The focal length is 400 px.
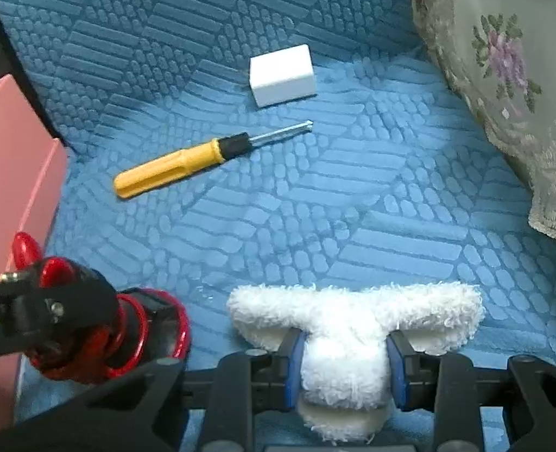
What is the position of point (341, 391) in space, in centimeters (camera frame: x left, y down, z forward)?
(-1.9, 5.2, 11.7)

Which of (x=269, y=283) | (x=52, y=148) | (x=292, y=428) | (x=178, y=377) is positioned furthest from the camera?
(x=52, y=148)

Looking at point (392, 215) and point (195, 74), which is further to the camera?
point (195, 74)

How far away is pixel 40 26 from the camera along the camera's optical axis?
0.920 ft

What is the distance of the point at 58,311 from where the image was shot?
0.423 ft

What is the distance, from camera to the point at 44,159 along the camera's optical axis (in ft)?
1.092

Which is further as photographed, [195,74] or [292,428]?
[195,74]

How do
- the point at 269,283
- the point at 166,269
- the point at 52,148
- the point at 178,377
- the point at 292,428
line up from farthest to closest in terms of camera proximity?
the point at 52,148 → the point at 166,269 → the point at 269,283 → the point at 292,428 → the point at 178,377

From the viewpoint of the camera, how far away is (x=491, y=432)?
13.6 centimetres

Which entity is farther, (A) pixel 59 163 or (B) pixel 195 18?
(A) pixel 59 163

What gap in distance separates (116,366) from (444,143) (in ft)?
0.810

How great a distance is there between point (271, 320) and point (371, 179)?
0.143 m

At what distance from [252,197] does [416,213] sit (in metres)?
0.110

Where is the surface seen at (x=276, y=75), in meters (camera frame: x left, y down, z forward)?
(0.004, -0.123, 0.315)

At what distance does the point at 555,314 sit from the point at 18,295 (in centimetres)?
23.3

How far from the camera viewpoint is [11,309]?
9.9cm

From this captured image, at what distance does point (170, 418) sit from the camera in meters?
0.074

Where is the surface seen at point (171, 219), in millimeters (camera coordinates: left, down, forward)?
(77, -5, 284)

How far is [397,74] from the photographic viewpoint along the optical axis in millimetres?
314

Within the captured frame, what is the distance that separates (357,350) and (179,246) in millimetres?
173

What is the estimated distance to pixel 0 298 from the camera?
0.307 ft

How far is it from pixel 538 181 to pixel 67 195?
0.374 m

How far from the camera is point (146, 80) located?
1.139ft
